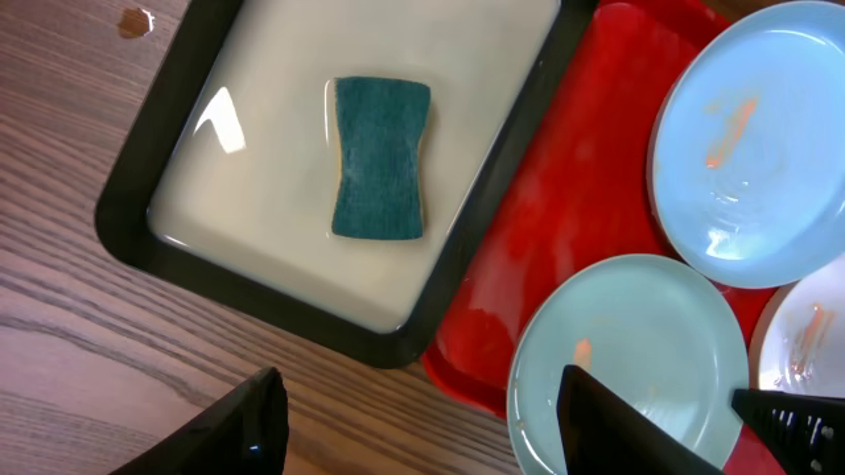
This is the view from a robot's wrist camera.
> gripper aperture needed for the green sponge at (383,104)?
4.3 cm
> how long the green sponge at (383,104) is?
8.8 cm
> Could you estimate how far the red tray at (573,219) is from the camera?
29.2 cm
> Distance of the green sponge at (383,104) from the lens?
23.5 cm
